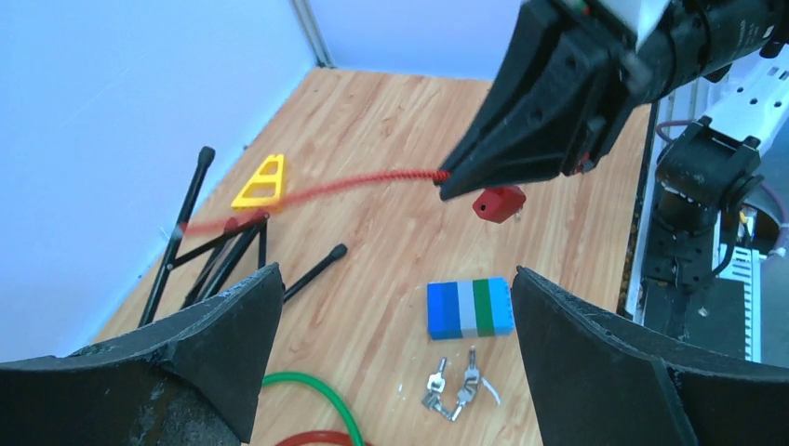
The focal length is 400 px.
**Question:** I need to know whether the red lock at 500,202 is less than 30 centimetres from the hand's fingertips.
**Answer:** yes

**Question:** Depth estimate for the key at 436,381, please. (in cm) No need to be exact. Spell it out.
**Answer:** forty-seven centimetres

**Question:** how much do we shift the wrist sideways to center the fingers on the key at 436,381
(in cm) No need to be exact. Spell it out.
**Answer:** four centimetres right

